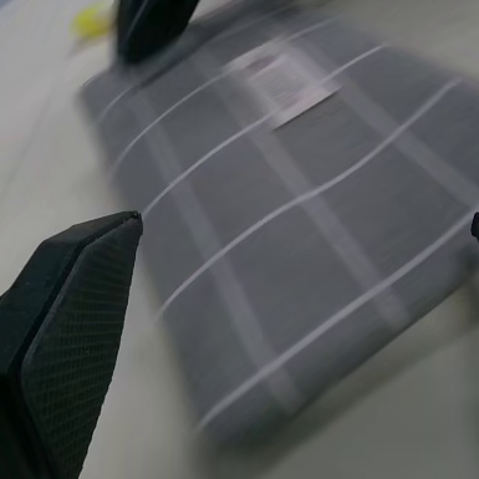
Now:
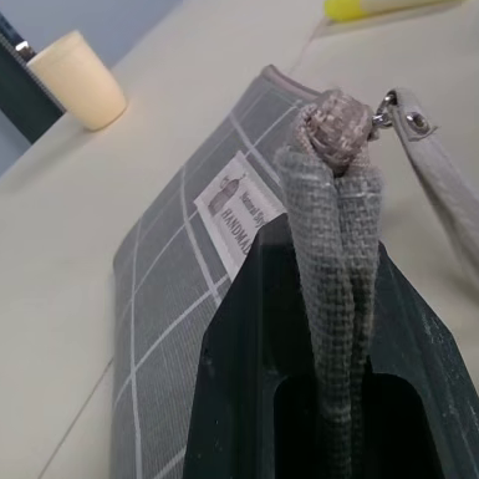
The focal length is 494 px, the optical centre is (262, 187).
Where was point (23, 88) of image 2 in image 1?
out of view
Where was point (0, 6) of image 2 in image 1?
out of view
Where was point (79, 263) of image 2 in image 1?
out of view
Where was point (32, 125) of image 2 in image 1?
out of view
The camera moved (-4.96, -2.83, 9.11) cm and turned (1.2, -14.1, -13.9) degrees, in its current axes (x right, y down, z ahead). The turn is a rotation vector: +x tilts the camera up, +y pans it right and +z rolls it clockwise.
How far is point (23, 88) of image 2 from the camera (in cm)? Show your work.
Same point in image 1: out of view, so can't triangulate
Depth ≈ 83.6 cm
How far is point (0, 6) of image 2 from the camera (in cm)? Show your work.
Same point in image 1: out of view, so can't triangulate
Depth ≈ 81.3 cm
